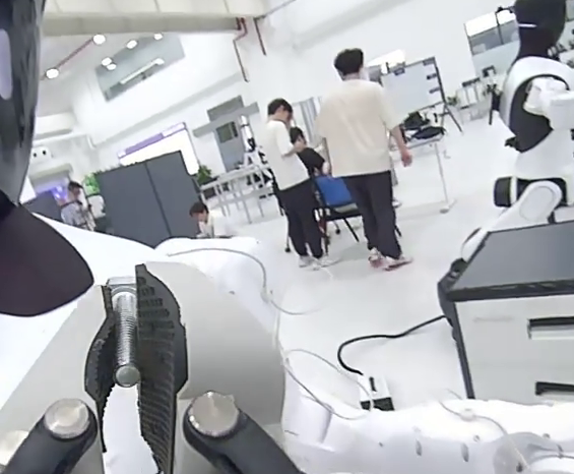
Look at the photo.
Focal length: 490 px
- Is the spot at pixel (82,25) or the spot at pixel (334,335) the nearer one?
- the spot at pixel (334,335)
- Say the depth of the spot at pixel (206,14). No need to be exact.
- about 6.4 m
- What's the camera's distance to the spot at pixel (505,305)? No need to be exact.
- about 0.9 m
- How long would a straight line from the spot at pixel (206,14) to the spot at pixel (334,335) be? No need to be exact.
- about 5.1 m
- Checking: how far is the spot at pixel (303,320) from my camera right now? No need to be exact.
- about 3.1 m
